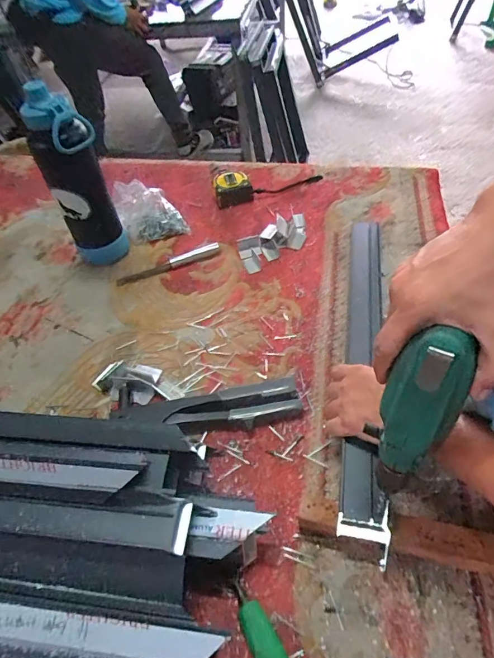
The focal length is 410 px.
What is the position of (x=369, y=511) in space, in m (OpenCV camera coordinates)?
(0.128, 0.191, 0.433)

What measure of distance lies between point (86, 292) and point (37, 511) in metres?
0.419

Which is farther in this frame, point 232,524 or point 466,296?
point 232,524

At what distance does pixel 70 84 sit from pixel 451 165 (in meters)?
2.172

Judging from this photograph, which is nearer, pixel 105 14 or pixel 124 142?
pixel 105 14

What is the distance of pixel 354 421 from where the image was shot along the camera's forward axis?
46.4 cm

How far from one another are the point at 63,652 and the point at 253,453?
268 millimetres

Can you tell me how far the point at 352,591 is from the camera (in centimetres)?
42.7

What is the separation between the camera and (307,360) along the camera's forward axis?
24.06 inches

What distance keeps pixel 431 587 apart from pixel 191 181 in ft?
2.768

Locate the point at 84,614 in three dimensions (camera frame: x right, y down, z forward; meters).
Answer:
(-0.150, 0.264, 0.382)

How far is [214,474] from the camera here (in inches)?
20.12

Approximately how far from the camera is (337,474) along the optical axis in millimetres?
505

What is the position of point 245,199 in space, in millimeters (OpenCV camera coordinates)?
(-3, -271, 864)

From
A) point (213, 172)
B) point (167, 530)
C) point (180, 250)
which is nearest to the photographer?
point (167, 530)

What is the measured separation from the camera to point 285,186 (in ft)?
2.922

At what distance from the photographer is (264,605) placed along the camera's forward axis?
0.422 metres

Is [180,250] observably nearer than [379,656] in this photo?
No

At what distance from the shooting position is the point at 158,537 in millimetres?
389

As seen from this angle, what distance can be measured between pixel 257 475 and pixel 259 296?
0.994 feet

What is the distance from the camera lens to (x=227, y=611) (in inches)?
16.73

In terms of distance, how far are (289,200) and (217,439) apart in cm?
53.9

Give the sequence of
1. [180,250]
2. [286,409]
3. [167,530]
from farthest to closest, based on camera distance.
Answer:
[180,250] → [286,409] → [167,530]
